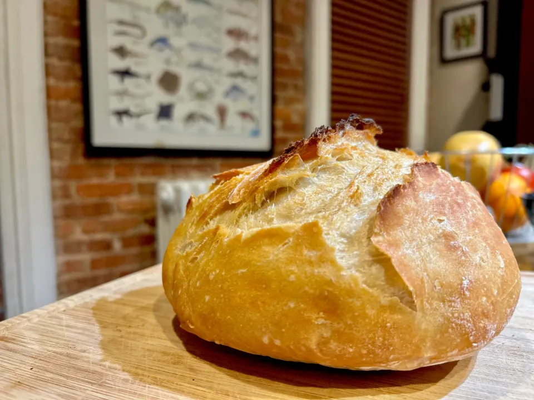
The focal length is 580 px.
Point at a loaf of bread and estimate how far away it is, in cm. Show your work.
Position in the image: (344, 256)
Opposite edges: (168, 248), (516, 268)
Apparent size = sqrt((516 - 168)^2 + (268 - 248)^2) = 349 px
Physical size: about 25.2 cm
Distance = focal length * physical size / apparent size = 580 * 25.2 / 349 = 41.9 cm
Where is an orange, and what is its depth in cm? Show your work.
Position in the image: (508, 200)
Opposite edges: (506, 172), (510, 230)
Apparent size = sqrt((510 - 506)^2 + (230 - 172)^2) = 58 px
Physical size: about 6.4 cm
Distance = focal length * physical size / apparent size = 580 * 6.4 / 58 = 64.0 cm
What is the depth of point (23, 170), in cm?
75.7
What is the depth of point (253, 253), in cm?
42.0
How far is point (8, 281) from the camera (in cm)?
76.9
